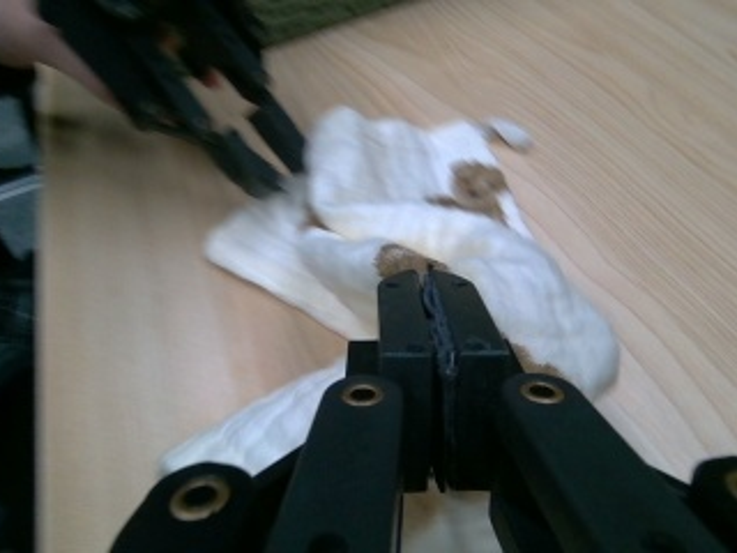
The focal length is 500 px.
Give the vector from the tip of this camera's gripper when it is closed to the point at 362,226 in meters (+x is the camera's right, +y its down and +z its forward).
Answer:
(-0.013, -0.027, 0.092)

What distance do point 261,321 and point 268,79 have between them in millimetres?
120

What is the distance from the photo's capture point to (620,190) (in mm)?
259

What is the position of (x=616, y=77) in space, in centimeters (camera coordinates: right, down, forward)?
(15.9, -12.8, 31.5)

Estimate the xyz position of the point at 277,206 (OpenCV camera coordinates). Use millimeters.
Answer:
(-47, -37, 263)

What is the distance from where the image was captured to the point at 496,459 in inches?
2.96

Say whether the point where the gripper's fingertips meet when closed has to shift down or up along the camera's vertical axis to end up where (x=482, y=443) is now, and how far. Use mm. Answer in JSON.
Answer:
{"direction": "down", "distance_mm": 19}

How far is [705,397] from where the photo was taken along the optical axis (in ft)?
0.625

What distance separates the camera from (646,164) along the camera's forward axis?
267 mm

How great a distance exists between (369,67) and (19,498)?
329 millimetres

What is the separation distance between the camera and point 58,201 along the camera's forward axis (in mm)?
306

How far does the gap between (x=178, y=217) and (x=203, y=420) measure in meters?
0.125

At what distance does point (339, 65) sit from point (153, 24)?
157mm

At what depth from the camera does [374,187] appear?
234 millimetres

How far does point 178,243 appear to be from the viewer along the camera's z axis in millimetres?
273

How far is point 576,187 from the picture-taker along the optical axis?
26.3 centimetres

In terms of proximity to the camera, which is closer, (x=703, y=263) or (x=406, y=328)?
(x=406, y=328)

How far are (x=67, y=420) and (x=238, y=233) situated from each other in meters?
0.113

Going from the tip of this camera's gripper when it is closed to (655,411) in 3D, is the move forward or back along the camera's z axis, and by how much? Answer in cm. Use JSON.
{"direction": "forward", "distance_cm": 7.8}

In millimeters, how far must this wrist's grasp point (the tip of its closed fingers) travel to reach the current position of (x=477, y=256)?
72

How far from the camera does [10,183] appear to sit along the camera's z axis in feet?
4.449

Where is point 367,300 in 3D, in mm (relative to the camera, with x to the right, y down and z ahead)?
(0, 10, 201)

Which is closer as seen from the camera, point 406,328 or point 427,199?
point 406,328

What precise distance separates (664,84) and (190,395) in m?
0.325

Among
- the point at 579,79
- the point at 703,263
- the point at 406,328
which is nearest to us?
the point at 406,328

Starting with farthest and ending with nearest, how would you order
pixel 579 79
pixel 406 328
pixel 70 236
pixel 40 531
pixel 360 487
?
pixel 579 79 > pixel 70 236 > pixel 40 531 > pixel 406 328 > pixel 360 487
